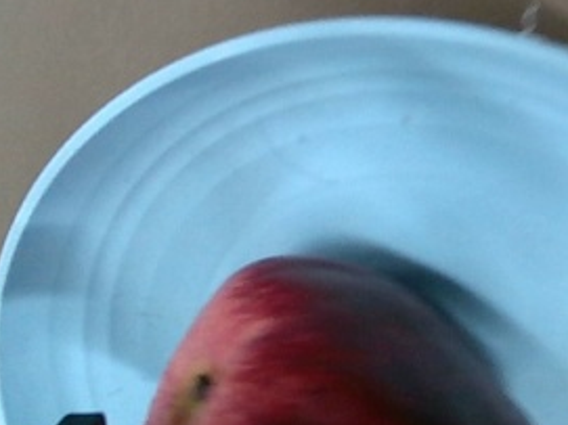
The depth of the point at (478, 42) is 146 mm.
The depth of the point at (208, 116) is 178 mm.
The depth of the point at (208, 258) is 201 mm.
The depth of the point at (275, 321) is 155 mm.
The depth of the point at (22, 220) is 192 mm.
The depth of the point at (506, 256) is 177 mm.
